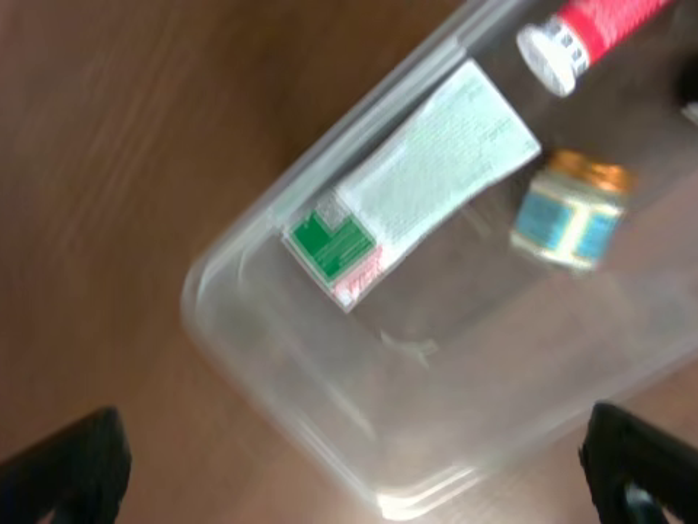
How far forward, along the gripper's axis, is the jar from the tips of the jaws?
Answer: 4.6 in.
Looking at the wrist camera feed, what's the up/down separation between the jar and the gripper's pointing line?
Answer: 0.3 in up.
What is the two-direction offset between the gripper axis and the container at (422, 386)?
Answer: 1.4 in to the right; 4.6 in down.
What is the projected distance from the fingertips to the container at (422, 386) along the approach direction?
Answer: 5.9 in.
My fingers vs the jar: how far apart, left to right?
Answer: 3.5 in to the right.
